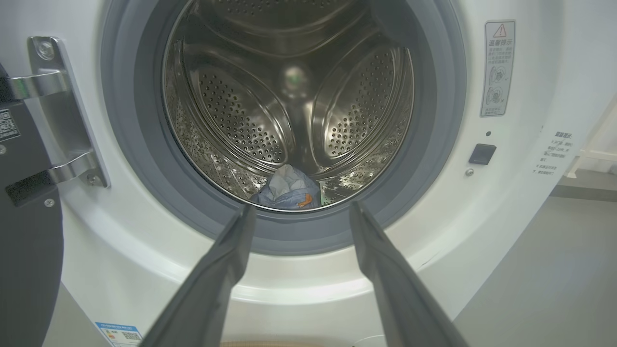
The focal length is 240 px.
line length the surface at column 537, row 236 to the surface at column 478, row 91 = 98.7 cm
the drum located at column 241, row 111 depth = 52.6 cm
